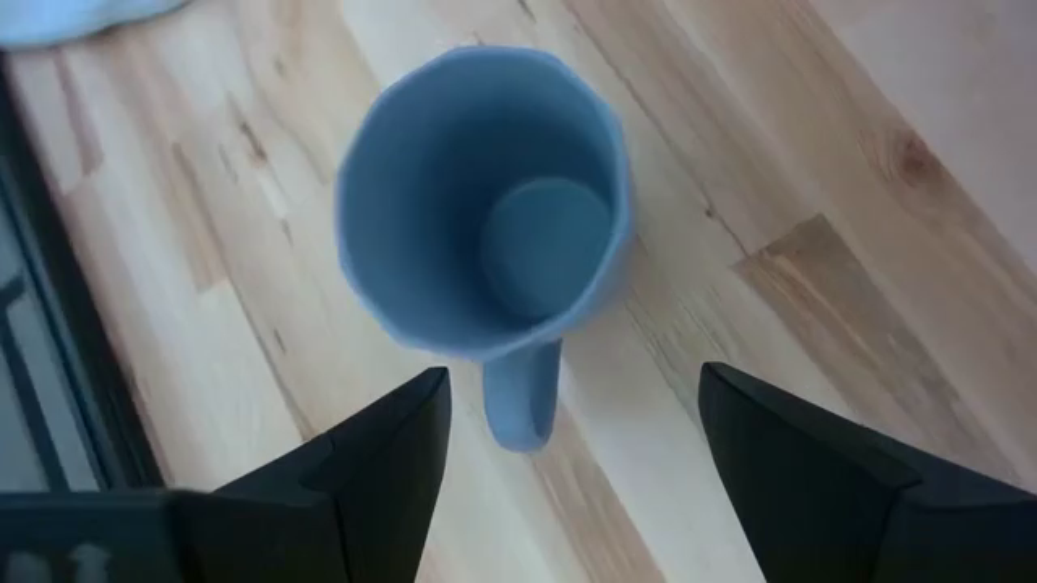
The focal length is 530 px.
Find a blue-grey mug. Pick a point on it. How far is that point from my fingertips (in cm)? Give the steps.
Where the fingertips would meet: pixel (572, 388), depth: about 11.0 cm
Blue-grey mug: pixel (483, 219), depth: about 23.9 cm
Ahead = object depth - fingertip depth = 23.9 - 11.0 = 12.9 cm
Right of the fingertips: about -2.8 cm
Down from the fingertips: about -5.4 cm
Total distance = sqrt(ahead^2 + right^2 + down^2) = sqrt(12.9^2 + (-2.8)^2 + (-5.4)^2) = 14.3 cm
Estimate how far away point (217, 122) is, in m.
0.301
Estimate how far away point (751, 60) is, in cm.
21.9
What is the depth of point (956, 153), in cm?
19.6
